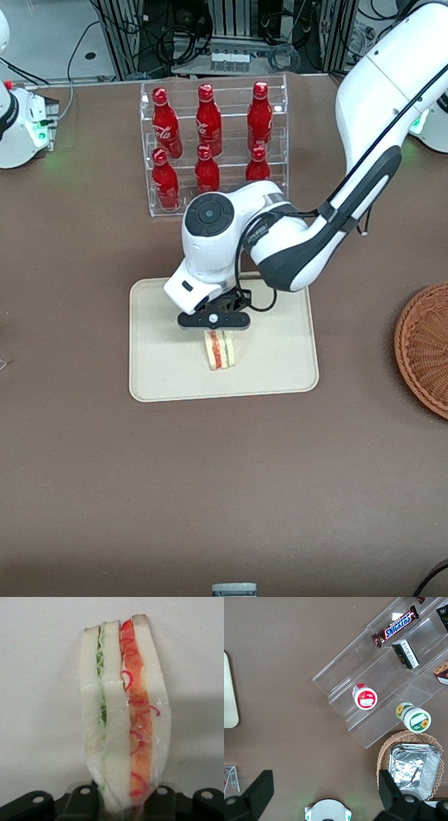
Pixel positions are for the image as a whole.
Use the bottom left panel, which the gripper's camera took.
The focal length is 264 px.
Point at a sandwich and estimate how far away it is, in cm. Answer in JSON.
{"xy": [125, 716], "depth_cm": 13.7}
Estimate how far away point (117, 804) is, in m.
0.11
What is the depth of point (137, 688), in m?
0.15
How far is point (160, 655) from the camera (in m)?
0.20
